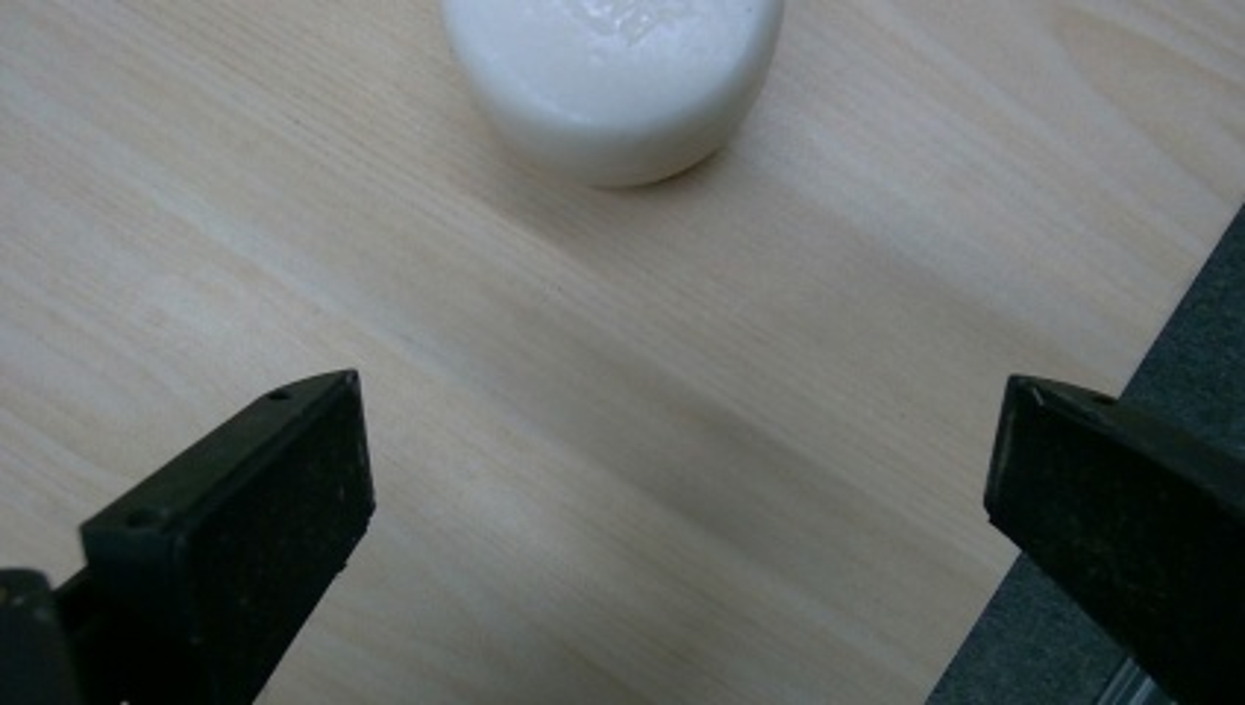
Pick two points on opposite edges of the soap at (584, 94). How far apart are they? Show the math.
Real span ≈ 5.2 cm
Opposite edges: (477, 94), (756, 94)
Span in pixels = 756 - 477 = 279 px
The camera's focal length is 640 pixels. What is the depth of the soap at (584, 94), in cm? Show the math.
Depth = focal length * real span / span in pixels = 640 * 5.2 / 279 = 11.9 cm
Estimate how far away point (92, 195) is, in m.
0.15
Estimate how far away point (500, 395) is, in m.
0.15
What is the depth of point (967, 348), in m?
0.15
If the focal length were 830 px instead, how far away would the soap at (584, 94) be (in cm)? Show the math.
Depth = focal length * real span / span in pixels = 830 * 5.2 / 279 = 15.5 cm
